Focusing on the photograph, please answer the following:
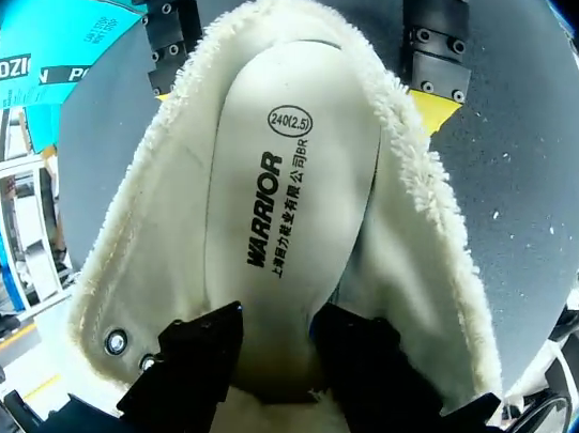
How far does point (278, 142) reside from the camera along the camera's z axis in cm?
8.2

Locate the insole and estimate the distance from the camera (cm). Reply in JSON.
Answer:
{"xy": [292, 176], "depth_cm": 8.4}

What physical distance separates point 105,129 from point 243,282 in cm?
20.3

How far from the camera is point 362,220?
8.3 cm

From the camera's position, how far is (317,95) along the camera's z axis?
76 millimetres

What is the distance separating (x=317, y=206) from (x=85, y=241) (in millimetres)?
332

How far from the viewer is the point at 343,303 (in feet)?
0.308

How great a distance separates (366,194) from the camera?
0.263 feet

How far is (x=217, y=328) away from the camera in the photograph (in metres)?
0.072

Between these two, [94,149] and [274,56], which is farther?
[94,149]

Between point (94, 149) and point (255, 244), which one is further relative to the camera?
point (94, 149)

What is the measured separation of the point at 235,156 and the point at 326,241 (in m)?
0.049

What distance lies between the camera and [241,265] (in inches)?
3.66

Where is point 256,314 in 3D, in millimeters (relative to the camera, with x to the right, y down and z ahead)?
(-14, 44, 94)

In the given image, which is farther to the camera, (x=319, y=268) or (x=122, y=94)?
(x=122, y=94)

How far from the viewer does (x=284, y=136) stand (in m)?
0.081

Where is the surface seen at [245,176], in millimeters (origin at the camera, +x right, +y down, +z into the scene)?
(-17, -16, 87)

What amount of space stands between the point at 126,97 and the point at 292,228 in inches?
7.05
